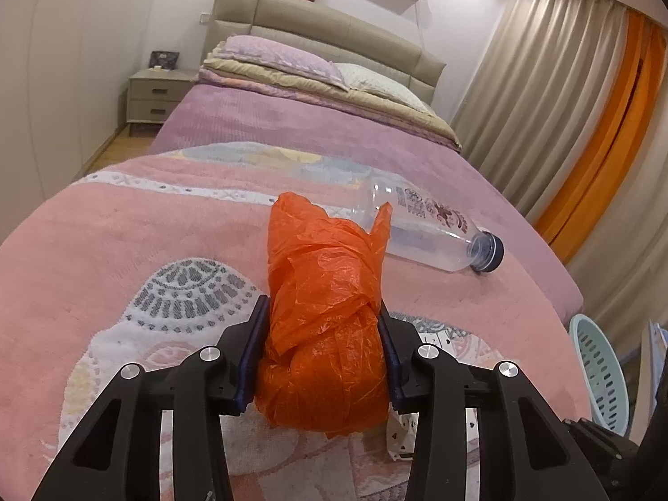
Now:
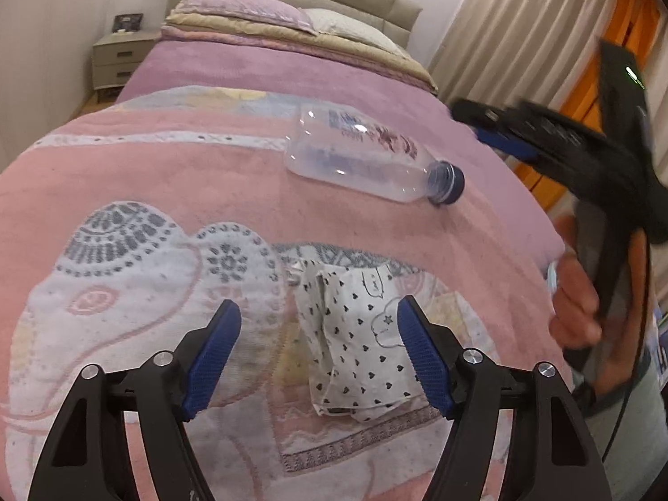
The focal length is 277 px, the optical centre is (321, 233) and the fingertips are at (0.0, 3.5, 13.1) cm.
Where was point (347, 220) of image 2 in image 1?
[406, 289]
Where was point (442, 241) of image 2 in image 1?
[485, 306]
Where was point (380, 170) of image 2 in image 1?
[431, 241]
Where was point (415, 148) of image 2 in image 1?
[465, 222]
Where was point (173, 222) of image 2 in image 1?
[253, 285]
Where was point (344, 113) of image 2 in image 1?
[407, 190]
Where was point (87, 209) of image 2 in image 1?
[158, 260]
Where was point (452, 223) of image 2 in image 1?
[492, 288]
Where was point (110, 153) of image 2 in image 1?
[178, 204]
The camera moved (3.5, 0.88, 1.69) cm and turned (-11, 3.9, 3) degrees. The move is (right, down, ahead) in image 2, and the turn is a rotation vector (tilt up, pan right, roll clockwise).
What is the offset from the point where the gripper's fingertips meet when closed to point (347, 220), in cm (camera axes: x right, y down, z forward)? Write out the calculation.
Same point in image 1: (406, 289)
Lens distortion: too large to triangulate
Depth ≈ 19.1 cm
Right of the camera = (x - centre x) * depth / focal length = (347 - 321) * 19.1 / 277 = 1.8 cm
Down from the camera = (y - centre y) * depth / focal length = (220 - 233) * 19.1 / 277 = -0.9 cm
From the fingertips = (right, down, depth) - fingertips = (1.8, -0.9, 19.1) - (0.0, 3.5, 13.1) = (1.8, -4.4, 6.0) cm
Between the fingers? no
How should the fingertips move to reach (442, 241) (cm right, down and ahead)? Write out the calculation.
Same point in image 1: (485, 306)
Lens distortion: too large to triangulate
Depth ≈ 21.6 cm
Right of the camera ≈ 10.2 cm
Down from the camera ≈ 0.6 cm
From the fingertips = (right, down, depth) - fingertips = (10.2, 0.6, 21.6) - (0.0, 3.5, 13.1) = (10.2, -2.9, 8.5) cm
Between the fingers? no
